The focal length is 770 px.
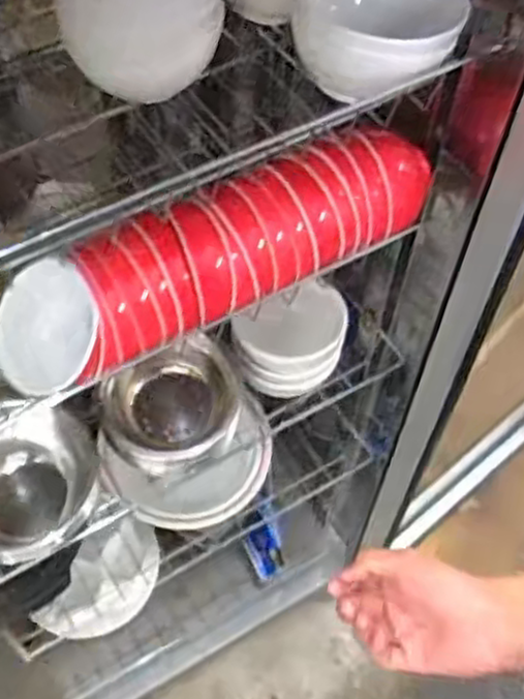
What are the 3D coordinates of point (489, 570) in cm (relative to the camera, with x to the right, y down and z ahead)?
(41.8, 40.8, 152.8)

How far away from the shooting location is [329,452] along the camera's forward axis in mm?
1134

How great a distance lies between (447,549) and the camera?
1530 mm

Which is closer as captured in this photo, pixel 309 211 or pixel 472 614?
pixel 472 614

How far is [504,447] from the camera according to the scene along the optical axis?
1.538 m

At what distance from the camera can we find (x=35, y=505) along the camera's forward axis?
0.849m

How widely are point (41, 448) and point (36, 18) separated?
0.462 meters

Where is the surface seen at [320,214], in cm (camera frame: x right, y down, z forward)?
(4.8, -11.6, 65.8)

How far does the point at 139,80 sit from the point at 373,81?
17.2cm

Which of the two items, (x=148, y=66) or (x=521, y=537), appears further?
(x=521, y=537)

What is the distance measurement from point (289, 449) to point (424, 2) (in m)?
0.682

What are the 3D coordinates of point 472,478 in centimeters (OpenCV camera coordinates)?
(39.4, 24.0, 154.0)

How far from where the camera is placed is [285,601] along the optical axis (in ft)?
4.418

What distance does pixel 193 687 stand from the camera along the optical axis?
142.6 centimetres

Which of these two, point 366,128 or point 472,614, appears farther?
point 366,128

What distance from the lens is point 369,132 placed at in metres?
0.663

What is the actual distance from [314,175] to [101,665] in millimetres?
982

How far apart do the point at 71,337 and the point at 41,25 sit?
261mm

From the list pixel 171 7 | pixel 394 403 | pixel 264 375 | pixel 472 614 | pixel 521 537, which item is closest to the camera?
pixel 171 7

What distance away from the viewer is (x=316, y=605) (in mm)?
1481

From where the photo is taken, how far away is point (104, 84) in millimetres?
559

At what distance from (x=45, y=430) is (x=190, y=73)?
426 mm

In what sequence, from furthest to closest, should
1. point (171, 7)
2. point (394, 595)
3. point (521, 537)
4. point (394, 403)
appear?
point (521, 537) > point (394, 403) > point (394, 595) > point (171, 7)
